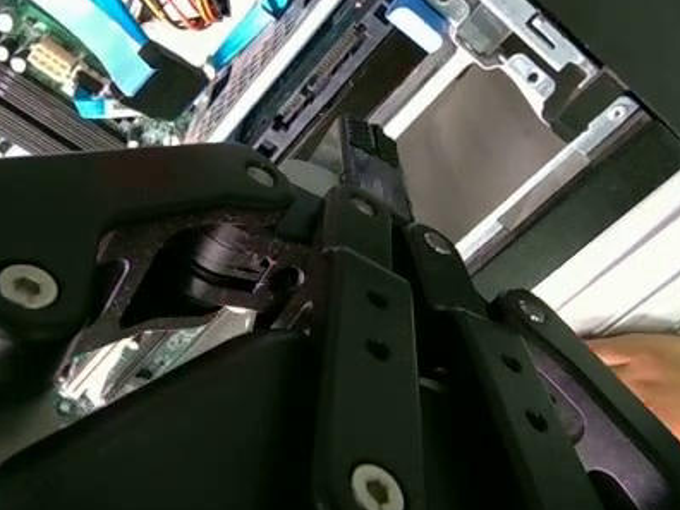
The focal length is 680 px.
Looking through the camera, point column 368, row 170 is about 146mm away.
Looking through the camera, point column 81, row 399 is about 452mm away.
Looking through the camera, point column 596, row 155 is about 196mm away.
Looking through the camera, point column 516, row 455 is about 81mm away.
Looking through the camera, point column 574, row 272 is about 438mm away.
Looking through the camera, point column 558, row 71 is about 191mm away.
